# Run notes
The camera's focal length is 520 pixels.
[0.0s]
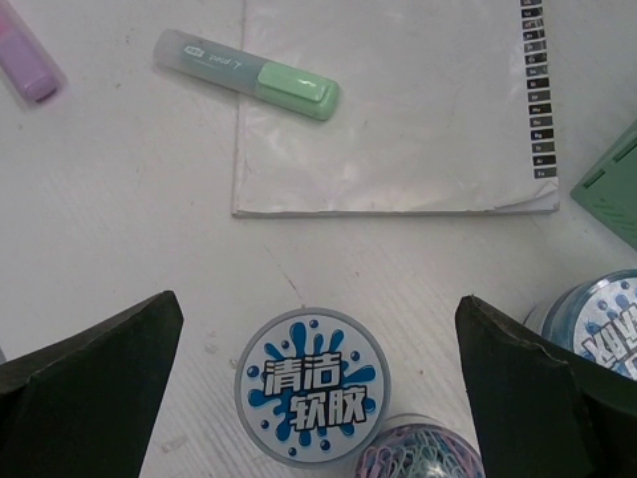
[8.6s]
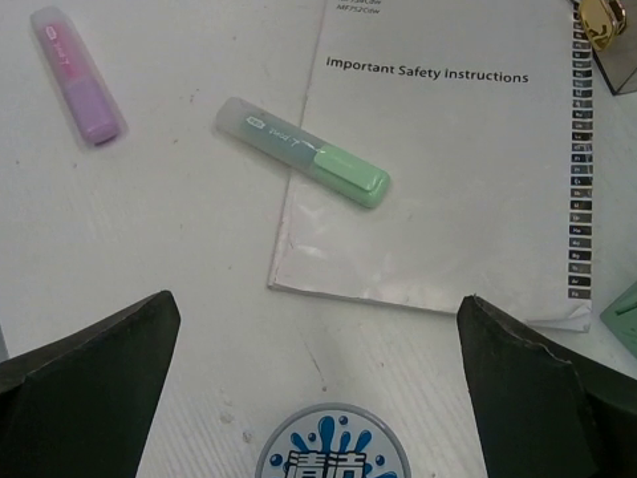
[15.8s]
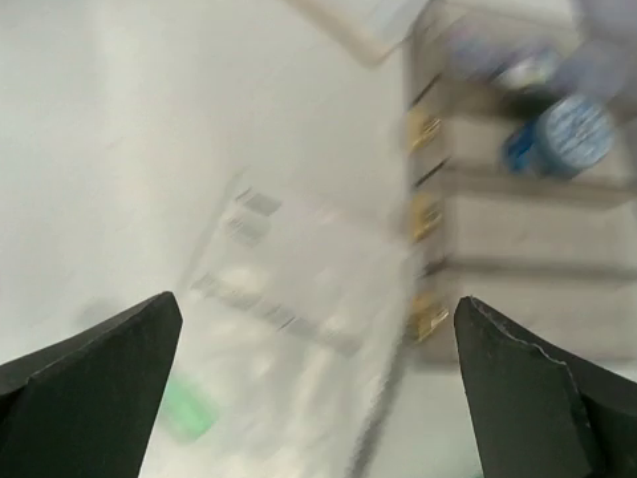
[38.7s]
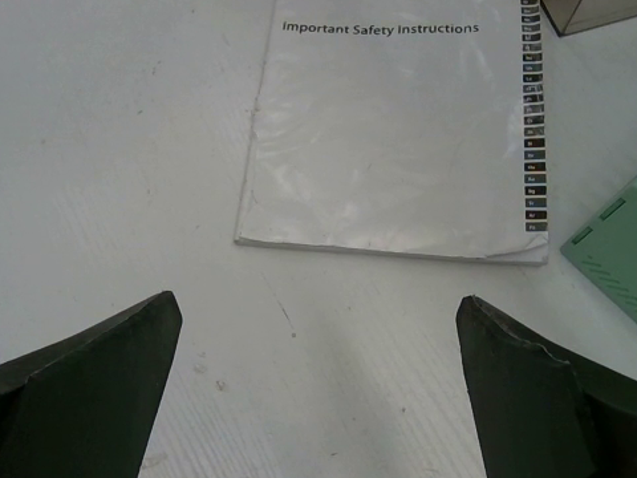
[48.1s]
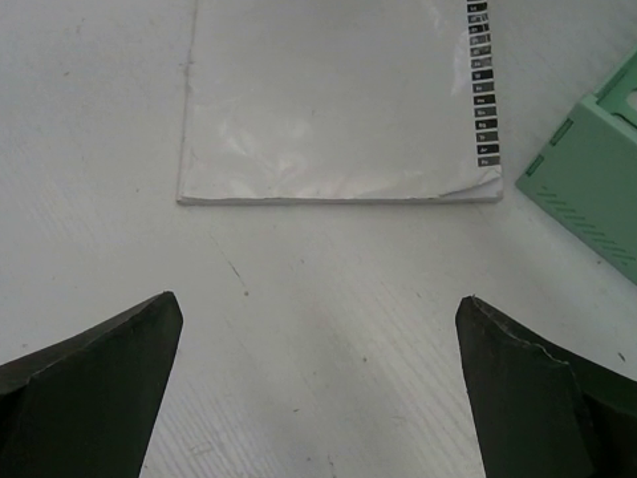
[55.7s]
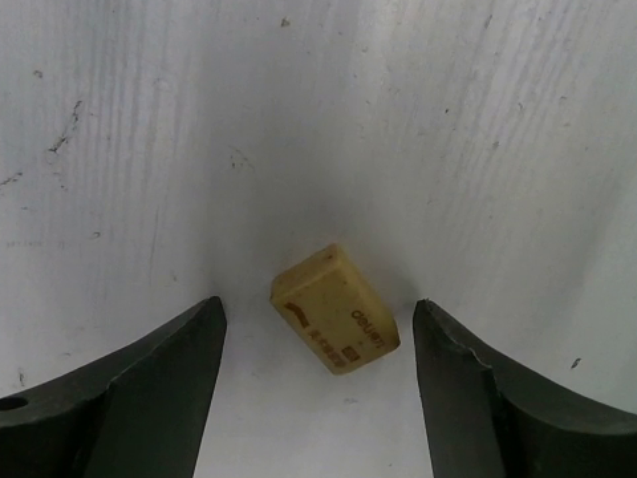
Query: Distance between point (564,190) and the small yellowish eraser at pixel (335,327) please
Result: approx. 7.0 centimeters
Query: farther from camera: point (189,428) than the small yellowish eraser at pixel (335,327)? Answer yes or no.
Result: no
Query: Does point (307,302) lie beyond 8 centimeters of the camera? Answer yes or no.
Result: yes
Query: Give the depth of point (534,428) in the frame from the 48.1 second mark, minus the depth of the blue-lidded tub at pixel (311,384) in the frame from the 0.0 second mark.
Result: -11.9 centimeters
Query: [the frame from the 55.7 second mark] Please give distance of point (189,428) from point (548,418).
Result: approx. 8.0 centimeters
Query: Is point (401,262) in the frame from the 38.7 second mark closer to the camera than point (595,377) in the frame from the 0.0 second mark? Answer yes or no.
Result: no
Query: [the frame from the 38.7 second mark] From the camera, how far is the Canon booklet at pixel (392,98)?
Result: approx. 33.6 centimeters
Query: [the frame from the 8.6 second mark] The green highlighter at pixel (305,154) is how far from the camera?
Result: approx. 31.4 centimeters
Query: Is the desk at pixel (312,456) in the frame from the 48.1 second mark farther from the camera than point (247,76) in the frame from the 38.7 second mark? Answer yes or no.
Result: no
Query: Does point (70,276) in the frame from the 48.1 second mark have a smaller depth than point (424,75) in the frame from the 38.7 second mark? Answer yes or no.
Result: yes
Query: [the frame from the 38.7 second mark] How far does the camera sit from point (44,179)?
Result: approx. 34.0 centimeters
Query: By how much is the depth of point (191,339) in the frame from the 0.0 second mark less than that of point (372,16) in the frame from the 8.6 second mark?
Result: 8.0 centimeters
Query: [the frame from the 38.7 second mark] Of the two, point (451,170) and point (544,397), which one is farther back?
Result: point (451,170)
